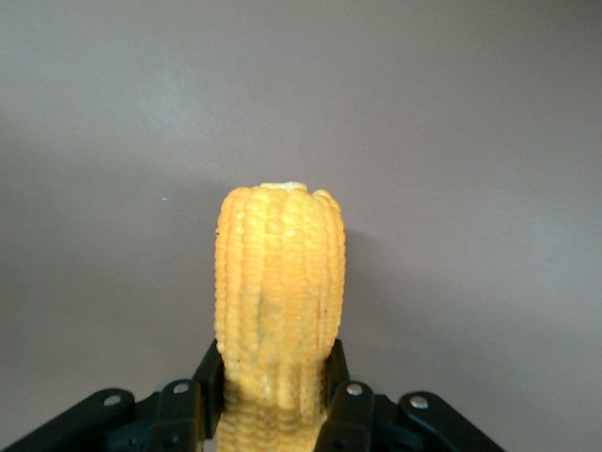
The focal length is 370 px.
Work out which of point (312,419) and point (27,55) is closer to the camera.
point (312,419)
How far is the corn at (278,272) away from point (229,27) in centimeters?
16.2
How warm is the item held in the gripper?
Can't tell from the photo.
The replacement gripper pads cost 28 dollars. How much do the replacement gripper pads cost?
28 dollars
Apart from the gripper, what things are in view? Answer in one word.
Corn
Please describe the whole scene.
A yellow piece of corn on the cob stands upright between the two black jaws of a gripper. Behind it is a plain grey surface with soft shadows and faint reflections.
